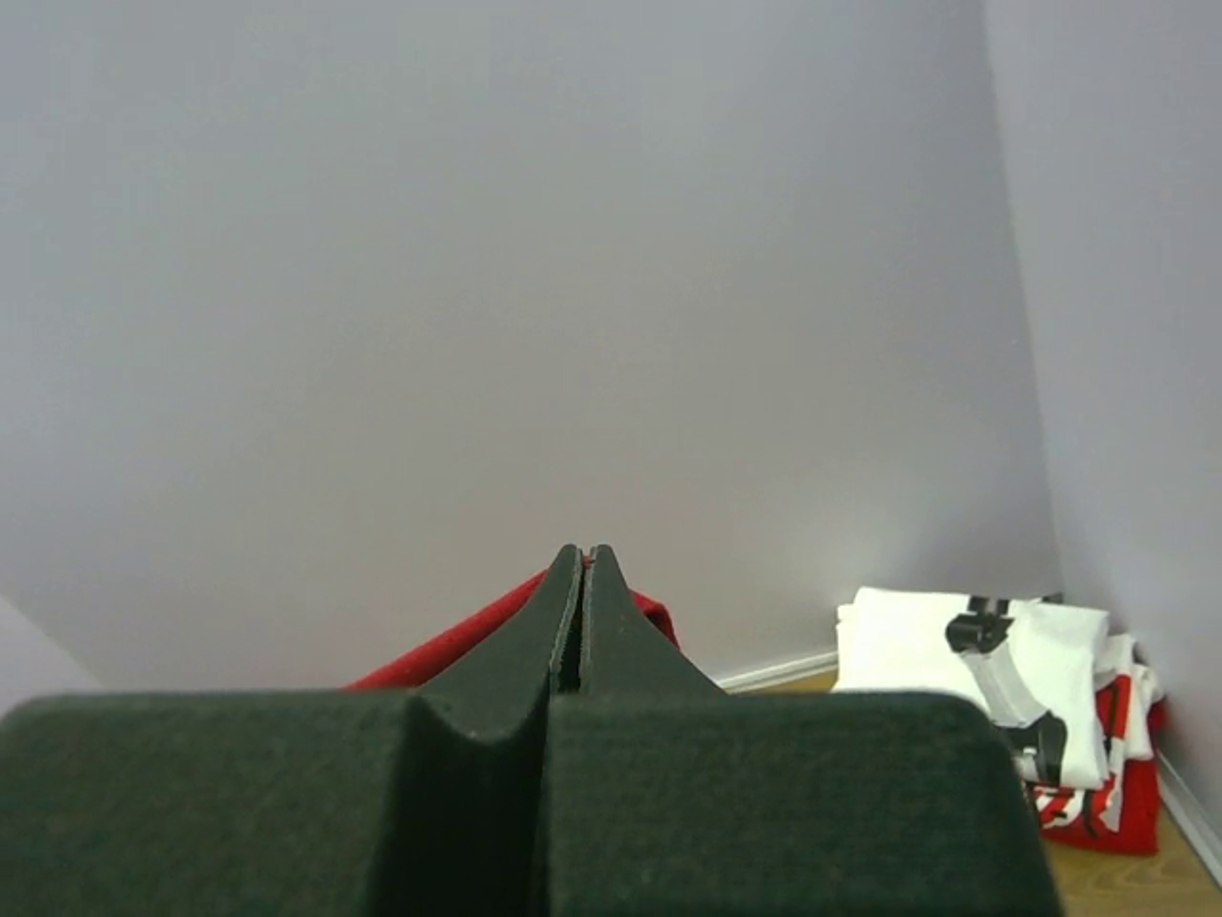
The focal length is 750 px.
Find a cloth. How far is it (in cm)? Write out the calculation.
Position in the image: (1033, 682)
Endpoints: (841, 674), (1092, 698)
Apparent size = sqrt((1092 - 841)^2 + (698 - 674)^2) = 252 px
Real size: about 23.0 cm
Distance from the camera = focal length * real size / apparent size = 750 * 23.0 / 252 = 68.5 cm
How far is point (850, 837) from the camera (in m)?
0.030
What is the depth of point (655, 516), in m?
0.832
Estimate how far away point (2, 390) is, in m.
0.774
